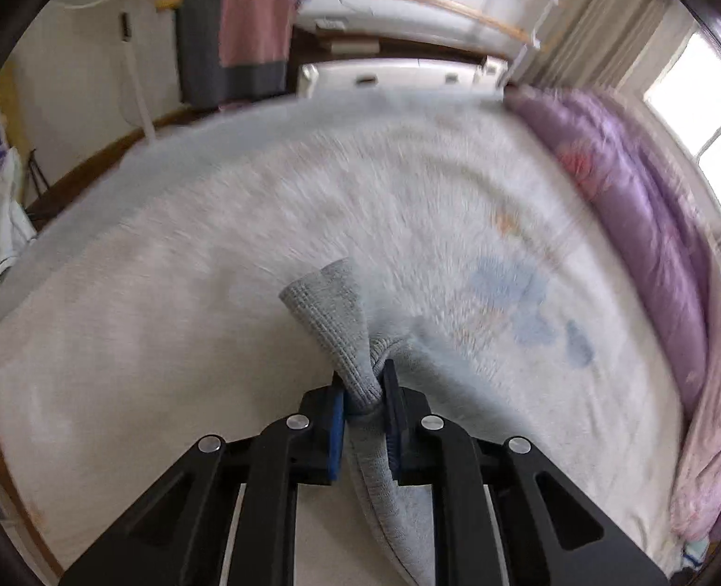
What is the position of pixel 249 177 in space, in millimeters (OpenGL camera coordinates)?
(-81, 84, -186)

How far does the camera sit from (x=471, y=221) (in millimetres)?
214

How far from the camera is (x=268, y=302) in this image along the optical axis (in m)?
0.17

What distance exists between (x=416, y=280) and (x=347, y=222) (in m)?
0.06

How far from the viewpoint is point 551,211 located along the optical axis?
27.1 centimetres

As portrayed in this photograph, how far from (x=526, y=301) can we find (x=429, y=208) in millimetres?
106

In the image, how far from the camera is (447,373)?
141mm

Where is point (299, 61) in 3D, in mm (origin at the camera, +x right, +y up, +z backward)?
(-229, 831, -760)

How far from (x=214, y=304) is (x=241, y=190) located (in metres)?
0.08

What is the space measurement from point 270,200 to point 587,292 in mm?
318

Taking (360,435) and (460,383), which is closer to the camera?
(360,435)

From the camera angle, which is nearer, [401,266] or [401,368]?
[401,368]

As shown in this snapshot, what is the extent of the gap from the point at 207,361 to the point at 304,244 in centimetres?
9.4

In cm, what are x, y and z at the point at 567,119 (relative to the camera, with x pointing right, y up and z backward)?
(35.0, 29.8, -32.3)

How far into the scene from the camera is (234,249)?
171 mm

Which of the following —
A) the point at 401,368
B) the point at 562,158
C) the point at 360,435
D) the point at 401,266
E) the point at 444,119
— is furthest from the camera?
the point at 562,158

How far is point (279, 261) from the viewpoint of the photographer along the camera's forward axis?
6.83 inches

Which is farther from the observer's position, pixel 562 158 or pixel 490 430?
pixel 562 158

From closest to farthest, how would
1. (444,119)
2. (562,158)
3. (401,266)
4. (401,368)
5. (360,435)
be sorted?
(360,435), (401,368), (401,266), (444,119), (562,158)

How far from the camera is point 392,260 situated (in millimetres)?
176

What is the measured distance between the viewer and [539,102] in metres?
0.34

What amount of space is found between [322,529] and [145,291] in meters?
0.19

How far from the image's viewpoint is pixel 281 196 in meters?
0.18
